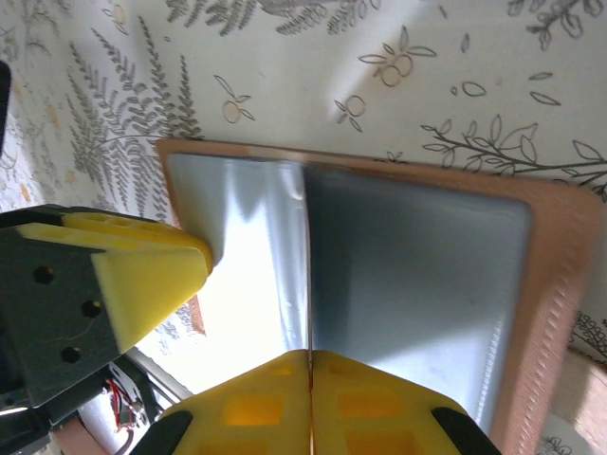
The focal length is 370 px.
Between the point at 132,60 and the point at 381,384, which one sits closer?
the point at 381,384

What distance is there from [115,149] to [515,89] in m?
0.196

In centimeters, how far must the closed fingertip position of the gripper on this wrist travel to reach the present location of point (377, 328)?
3.5

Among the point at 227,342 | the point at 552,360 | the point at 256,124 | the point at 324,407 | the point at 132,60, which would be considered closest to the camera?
the point at 324,407

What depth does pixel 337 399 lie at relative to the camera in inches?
2.70

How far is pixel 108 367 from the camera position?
375mm

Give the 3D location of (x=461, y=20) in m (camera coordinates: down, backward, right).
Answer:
(-0.044, -0.078, 0.033)

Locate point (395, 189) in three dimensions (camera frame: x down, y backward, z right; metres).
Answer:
(-0.010, -0.099, 0.024)

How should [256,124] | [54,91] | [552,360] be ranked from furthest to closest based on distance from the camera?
1. [54,91]
2. [256,124]
3. [552,360]

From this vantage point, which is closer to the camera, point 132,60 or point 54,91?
point 132,60

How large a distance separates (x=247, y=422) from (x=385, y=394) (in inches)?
1.07

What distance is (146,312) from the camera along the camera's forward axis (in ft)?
0.422

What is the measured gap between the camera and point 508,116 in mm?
79

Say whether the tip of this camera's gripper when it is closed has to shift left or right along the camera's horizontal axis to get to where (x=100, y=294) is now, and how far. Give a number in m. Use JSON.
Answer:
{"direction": "left", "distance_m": 0.068}

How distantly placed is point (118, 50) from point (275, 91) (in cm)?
9.6

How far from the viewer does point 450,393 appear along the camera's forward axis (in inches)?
4.37

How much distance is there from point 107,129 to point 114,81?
0.107 ft

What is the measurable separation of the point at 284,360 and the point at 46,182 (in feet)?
1.033

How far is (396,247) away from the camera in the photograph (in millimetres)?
104

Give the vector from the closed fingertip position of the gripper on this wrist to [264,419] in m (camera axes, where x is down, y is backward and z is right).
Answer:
(0.002, 0.022, -0.009)

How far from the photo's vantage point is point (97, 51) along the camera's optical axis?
0.579ft

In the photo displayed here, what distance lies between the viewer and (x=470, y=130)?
8.5 centimetres

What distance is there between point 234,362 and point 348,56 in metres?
0.166

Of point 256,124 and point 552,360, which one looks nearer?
point 552,360

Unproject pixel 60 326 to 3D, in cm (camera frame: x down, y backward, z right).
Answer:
(3.2, -11.9, -8.0)

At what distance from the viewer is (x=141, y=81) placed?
0.162m

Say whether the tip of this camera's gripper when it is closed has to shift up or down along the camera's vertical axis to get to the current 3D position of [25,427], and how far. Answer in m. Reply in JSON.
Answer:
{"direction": "down", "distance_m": 0.140}
